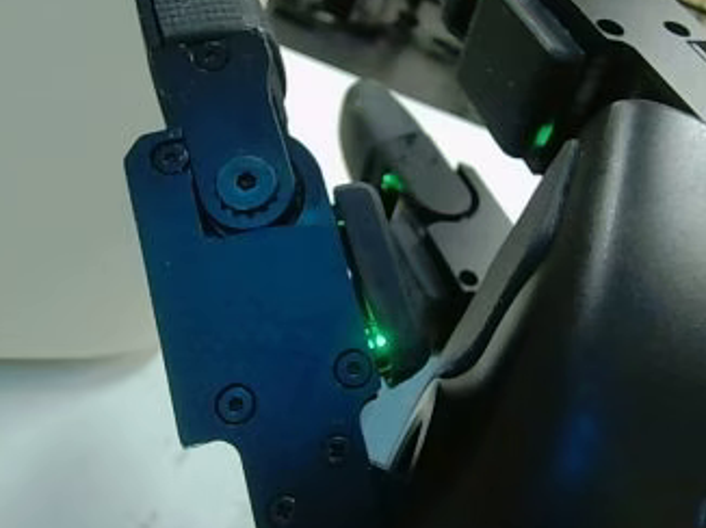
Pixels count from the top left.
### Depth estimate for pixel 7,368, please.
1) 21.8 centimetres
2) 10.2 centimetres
1

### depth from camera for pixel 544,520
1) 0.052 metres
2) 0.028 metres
1

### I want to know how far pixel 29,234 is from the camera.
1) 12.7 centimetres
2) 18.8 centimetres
2

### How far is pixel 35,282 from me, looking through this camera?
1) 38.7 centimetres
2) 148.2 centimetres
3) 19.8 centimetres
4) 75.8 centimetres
3

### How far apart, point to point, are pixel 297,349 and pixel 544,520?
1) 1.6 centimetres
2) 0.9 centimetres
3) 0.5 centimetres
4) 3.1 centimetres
4

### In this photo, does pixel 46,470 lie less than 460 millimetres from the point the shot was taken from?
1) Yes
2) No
1

